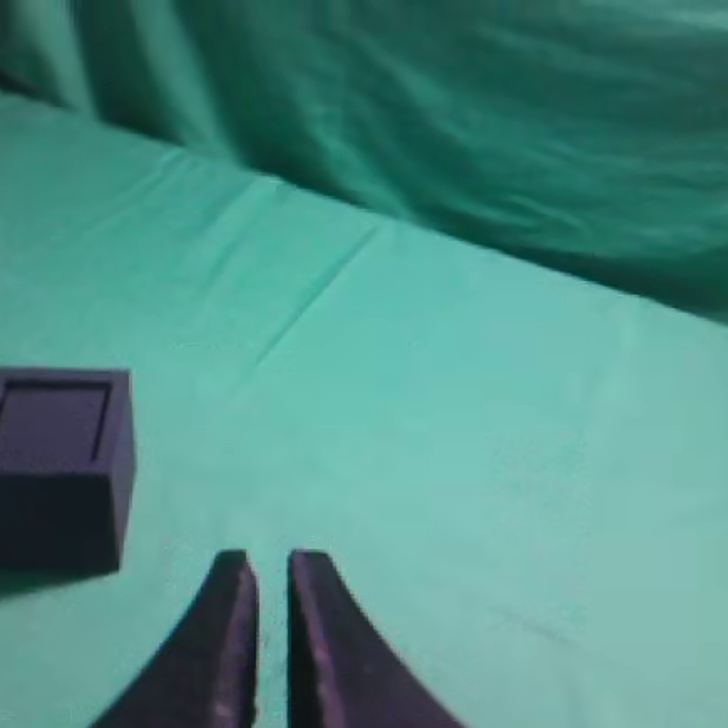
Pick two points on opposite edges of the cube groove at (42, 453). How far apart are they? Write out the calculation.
True size ~ 11.9 cm
Opposite edges: (40, 573), (45, 368)
Size in the image = sqrt((45 - 40)**2 + (573 - 368)**2) = 205 px
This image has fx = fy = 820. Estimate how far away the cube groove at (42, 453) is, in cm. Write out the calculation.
Depth = focal length * true size / size in the image = 820 * 11.9 / 205 = 47.6 cm
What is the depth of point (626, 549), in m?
0.509
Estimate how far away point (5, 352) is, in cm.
62.1
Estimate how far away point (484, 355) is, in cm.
64.6
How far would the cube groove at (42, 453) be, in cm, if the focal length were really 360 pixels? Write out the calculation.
Depth = focal length * true size / size in the image = 360 * 11.9 / 205 = 20.9 cm
